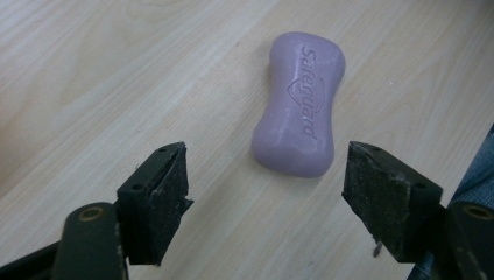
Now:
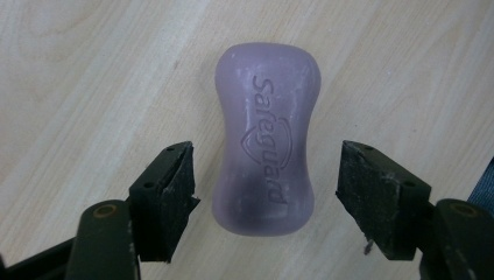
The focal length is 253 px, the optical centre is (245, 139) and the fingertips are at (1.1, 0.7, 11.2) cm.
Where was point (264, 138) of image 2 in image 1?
[304, 88]
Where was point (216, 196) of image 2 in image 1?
[258, 129]
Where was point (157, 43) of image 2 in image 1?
[227, 27]
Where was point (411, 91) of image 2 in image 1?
[407, 99]
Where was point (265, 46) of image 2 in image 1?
[310, 35]
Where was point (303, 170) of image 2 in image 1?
[330, 121]
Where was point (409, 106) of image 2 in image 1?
[406, 110]
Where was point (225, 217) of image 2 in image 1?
[266, 143]
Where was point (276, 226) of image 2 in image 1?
[305, 159]
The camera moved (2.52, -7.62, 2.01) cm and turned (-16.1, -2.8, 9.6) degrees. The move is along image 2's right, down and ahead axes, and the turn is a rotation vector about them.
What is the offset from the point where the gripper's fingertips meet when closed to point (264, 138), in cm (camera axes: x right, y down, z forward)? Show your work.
Same point in image 1: (304, 88)
Lens distortion: small
Without the rotation = (304, 88) rotated by (16.1, 2.8, -9.6) degrees = (308, -6)
Parallax in y = -6 - 138 = -144 px
Pixels from centre = -6 - 139 = -145 px
Depth = (focal length * move down - pixels from centre * move ahead) / parallax = (253 * (-7.62) - (-145) * 2.01) / (-144) = (-1927.86 - (-291.45)) / (-144) = -1636.41 / (-144) = 11.4 cm
Right of the camera = (x - centre x) * depth / focal length = (264 - 245) * 11.4 / 253 = 0.9 cm
Down from the camera = (y - centre y) * depth / focal length = (138 - 139) * 11.4 / 253 = 0.0 cm
Offset = (right, down, depth) - fingertips = (0.9, 0.0, 11.4) - (1.1, 0.7, 11.2) = (-0.2, -0.7, 0.2) cm
Between the fingers? yes
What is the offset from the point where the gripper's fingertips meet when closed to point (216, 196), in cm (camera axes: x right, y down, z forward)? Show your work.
Same point in image 1: (258, 129)
Lens distortion: small
Without the rotation = (258, 129) rotated by (16.1, 2.8, -9.6) degrees = (263, 52)
Parallax in y = 52 - 196 = -144 px
Pixels from centre = 52 - 139 = -87 px
Depth = (focal length * move down - pixels from centre * move ahead) / parallax = (253 * (-7.62) - (-87) * 2.01) / (-144) = (-1927.86 - (-174.87)) / (-144) = -1752.99 / (-144) = 12.2 cm
Right of the camera = (x - centre x) * depth / focal length = (216 - 245) * 12.2 / 253 = -1.4 cm
Down from the camera = (y - centre y) * depth / focal length = (196 - 139) * 12.2 / 253 = 2.7 cm
Offset = (right, down, depth) - fingertips = (-1.4, 2.7, 12.2) - (1.1, 0.7, 11.2) = (-2.5, 2.0, 1.0) cm
Between the fingers? no
